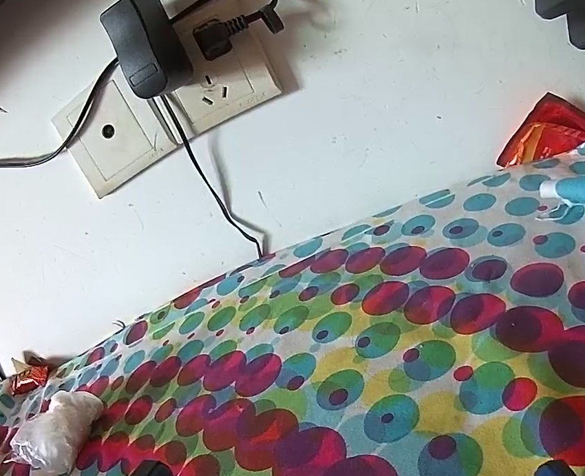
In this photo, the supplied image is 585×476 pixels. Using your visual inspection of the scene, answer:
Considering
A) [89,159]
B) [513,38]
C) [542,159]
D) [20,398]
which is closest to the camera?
[513,38]

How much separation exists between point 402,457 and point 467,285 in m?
0.103

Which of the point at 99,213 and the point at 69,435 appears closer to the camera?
the point at 69,435

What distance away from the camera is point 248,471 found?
0.564 feet

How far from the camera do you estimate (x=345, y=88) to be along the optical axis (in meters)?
0.294

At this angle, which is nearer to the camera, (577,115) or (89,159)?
(577,115)

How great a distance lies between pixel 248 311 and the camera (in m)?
0.296

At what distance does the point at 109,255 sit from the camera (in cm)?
36.1

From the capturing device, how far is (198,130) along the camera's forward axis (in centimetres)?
30.5

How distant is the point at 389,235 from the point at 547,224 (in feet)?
0.356

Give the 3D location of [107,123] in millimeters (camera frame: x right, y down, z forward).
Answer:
(-144, -95, 301)

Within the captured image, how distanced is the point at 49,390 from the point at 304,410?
312 mm

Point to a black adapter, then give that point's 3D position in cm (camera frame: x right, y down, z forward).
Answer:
(142, 45), at (-9.4, -12.3, 23.3)

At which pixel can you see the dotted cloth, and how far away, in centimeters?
(422, 390), 16.4 centimeters

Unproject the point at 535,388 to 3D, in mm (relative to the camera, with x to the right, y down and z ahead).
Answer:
(92, 54, 135)

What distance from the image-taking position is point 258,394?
215 millimetres

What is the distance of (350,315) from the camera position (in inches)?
9.23

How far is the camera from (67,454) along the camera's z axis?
0.233 metres

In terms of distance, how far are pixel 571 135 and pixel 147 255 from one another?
14.29 inches
